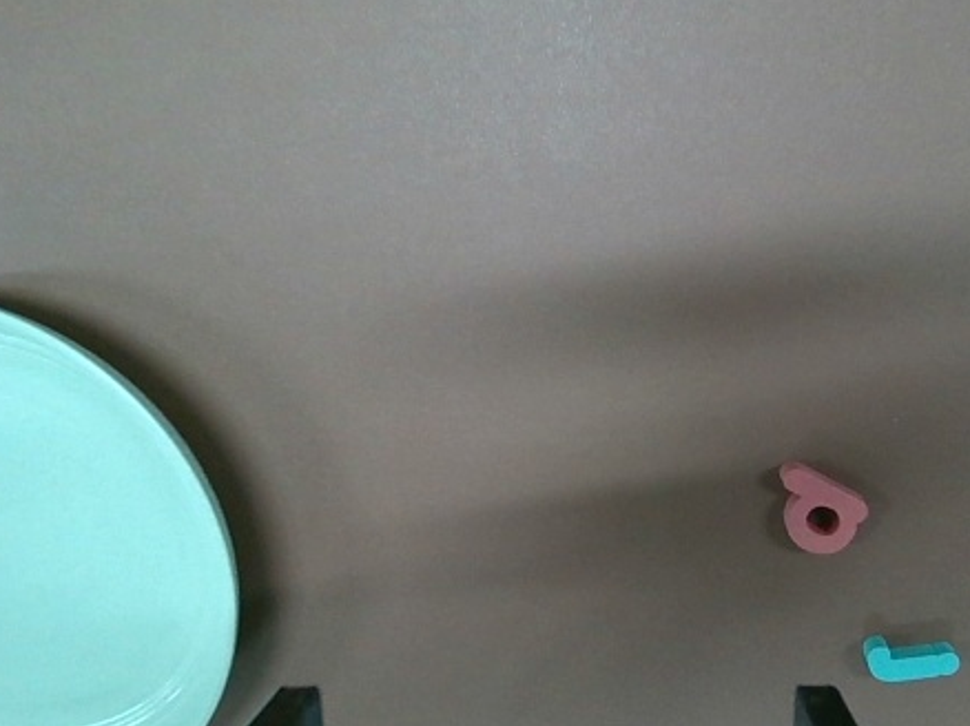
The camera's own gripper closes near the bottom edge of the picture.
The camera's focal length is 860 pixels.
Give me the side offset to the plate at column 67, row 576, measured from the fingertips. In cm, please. 18.7 cm left, approximately.
